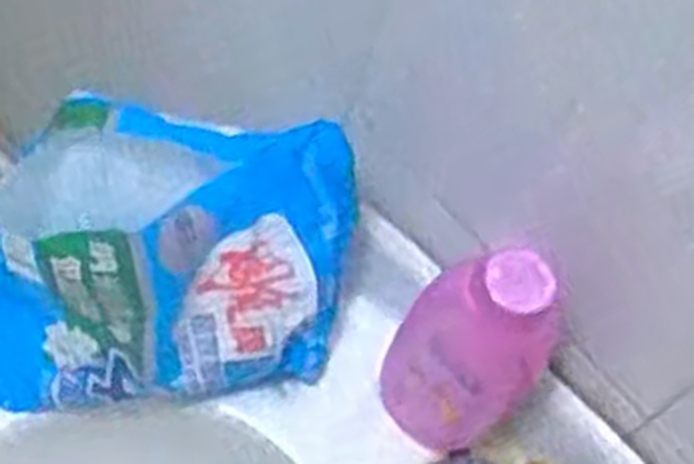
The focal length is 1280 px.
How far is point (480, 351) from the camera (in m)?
0.554
